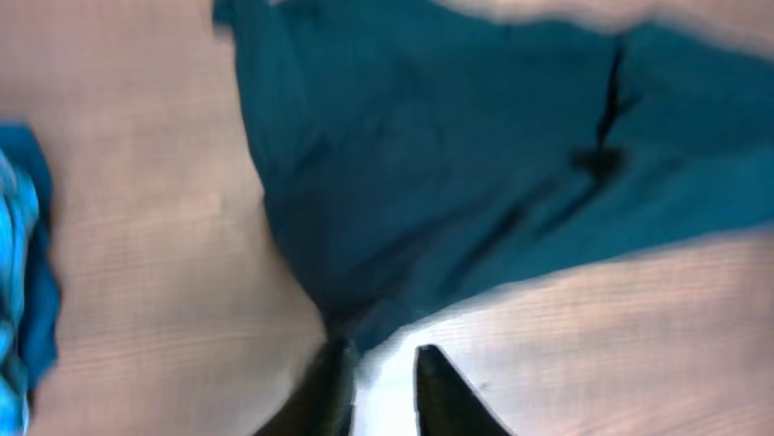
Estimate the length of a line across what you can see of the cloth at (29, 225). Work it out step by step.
True size ≈ 22.7 cm
Edge pixels: (29, 131), (29, 390)
Apparent size = 390 - 131 = 259 px
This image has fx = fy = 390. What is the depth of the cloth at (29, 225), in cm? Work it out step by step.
Depth = focal length × true size / apparent size = 390 × 22.7 / 259 = 34.2 cm
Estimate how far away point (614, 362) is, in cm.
42.7
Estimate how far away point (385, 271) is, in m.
0.39
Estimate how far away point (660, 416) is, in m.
0.43
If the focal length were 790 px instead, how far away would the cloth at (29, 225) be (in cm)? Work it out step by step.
Depth = focal length × true size / apparent size = 790 × 22.7 / 259 = 69.2 cm
